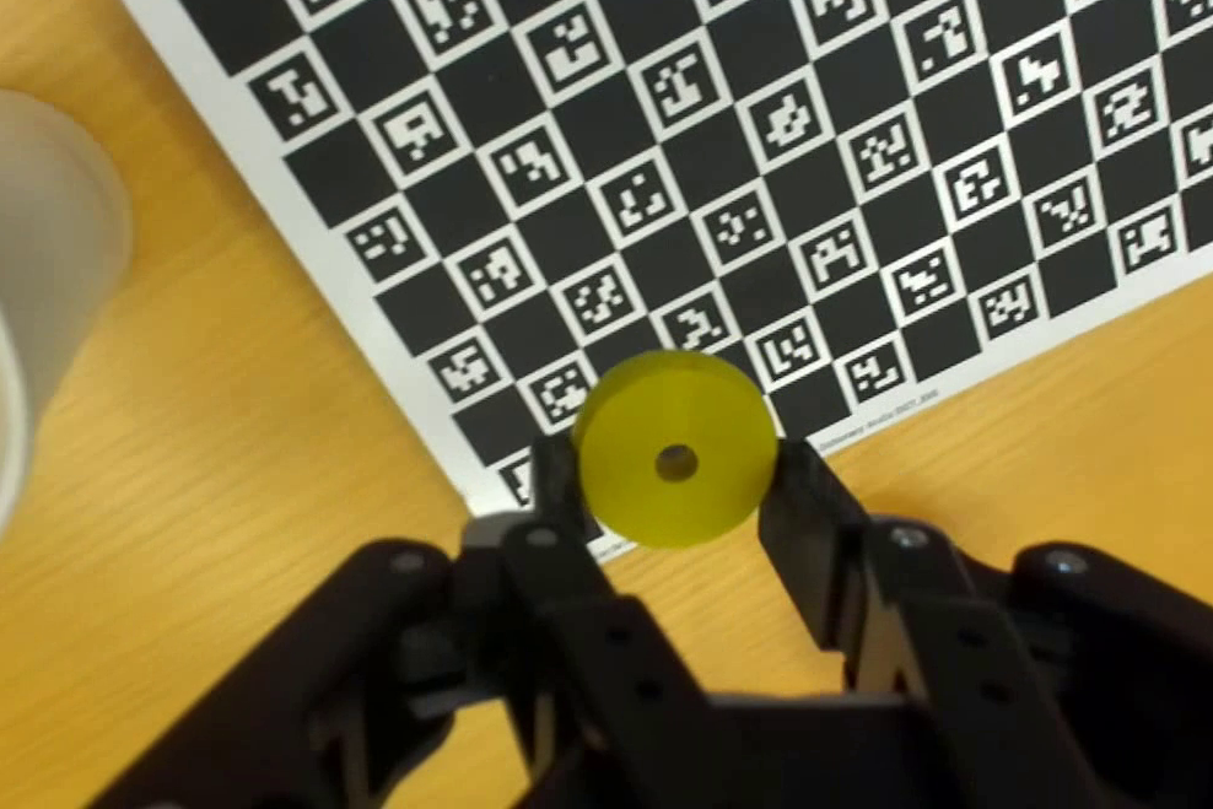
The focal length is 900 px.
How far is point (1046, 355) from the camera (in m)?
0.27
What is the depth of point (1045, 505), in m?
0.29
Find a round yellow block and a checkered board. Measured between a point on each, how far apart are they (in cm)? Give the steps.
Round yellow block: at (672, 432), depth ≈ 16.0 cm
Checkered board: at (835, 154), depth ≈ 22.3 cm
Difference across the image ≈ 8.3 cm
Depth difference = 22.3 - 16.0 = 6.3 cm
Total distance = √(difference across the image² + depth difference²) = √(8.3² + 6.3²) = 10.4 cm
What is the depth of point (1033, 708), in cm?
8.6
